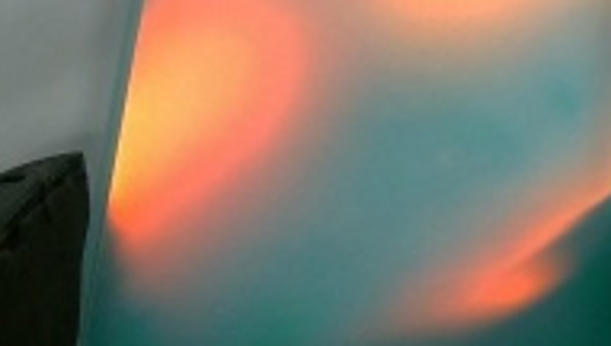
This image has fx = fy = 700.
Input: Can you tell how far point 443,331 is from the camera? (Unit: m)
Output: 0.088m
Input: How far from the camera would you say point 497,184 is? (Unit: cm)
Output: 9.1cm
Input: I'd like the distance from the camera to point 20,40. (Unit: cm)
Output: 10.4cm
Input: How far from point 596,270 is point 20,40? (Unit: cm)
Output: 8.8cm
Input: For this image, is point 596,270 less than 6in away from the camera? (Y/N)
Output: Y
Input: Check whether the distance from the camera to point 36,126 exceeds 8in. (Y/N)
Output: N
